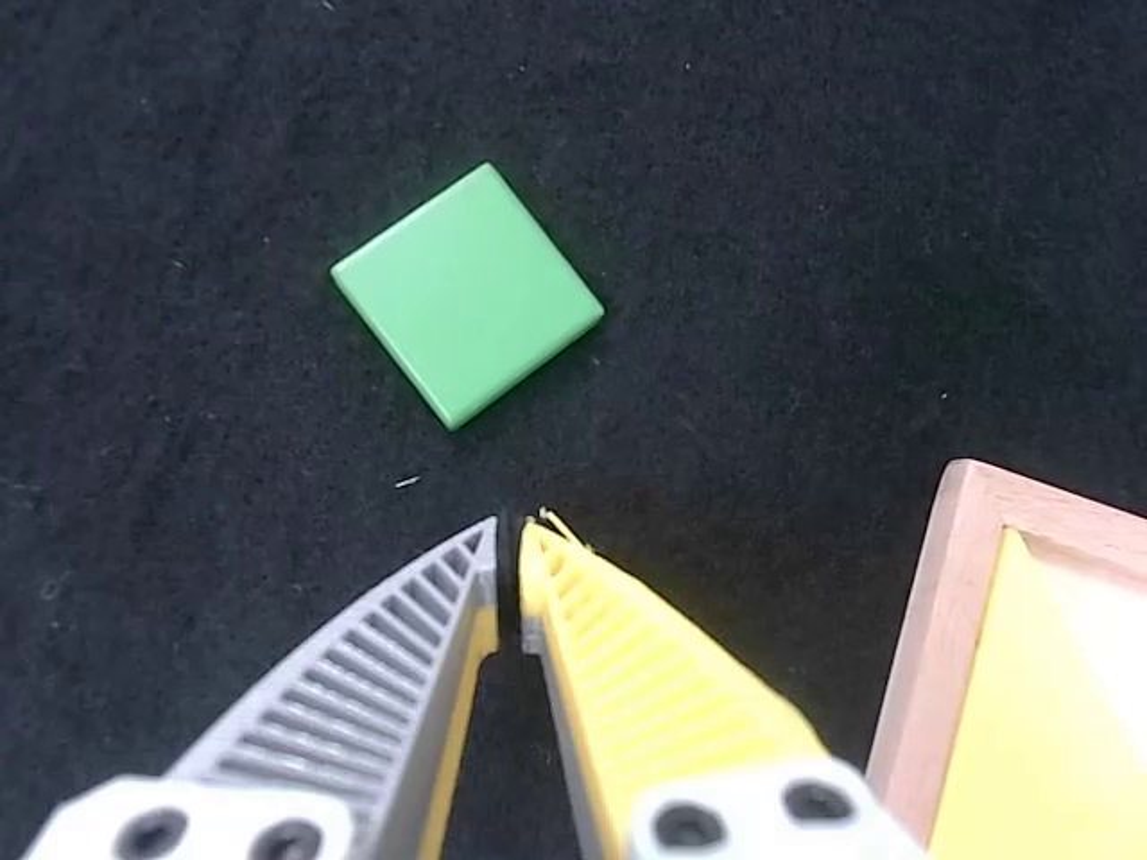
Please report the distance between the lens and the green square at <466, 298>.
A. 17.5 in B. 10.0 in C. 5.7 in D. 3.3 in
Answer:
C. 5.7 in
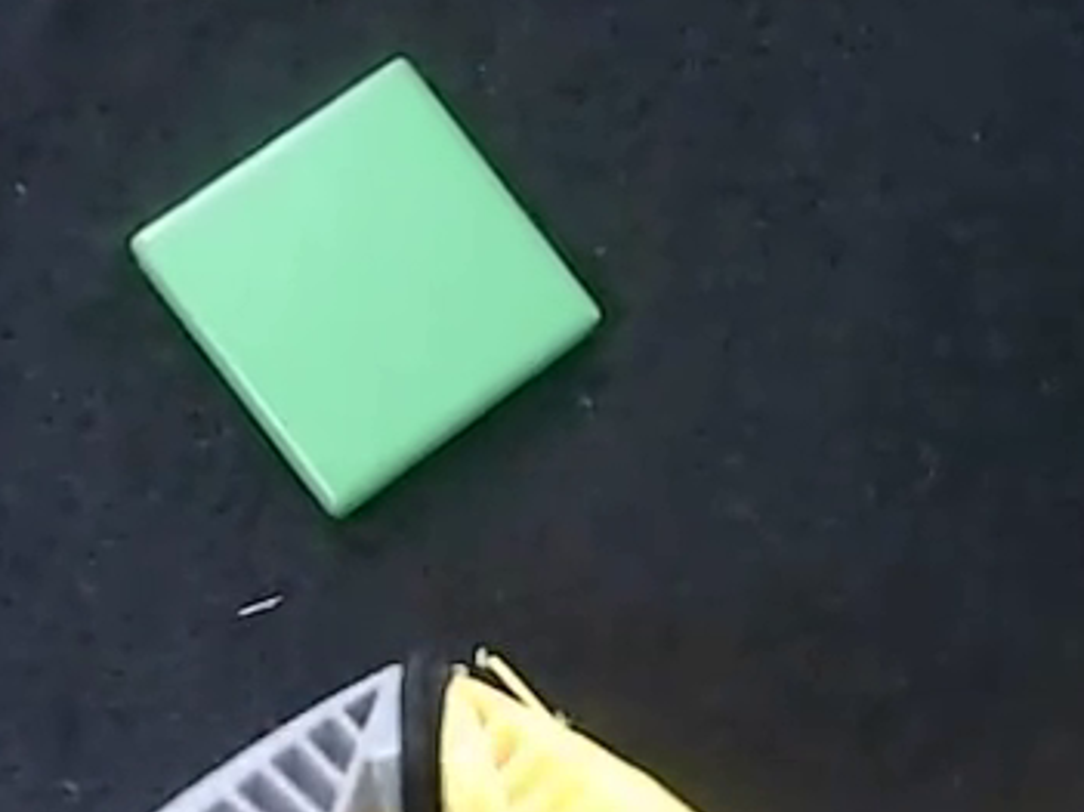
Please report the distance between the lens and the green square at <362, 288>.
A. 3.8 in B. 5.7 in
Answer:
B. 5.7 in
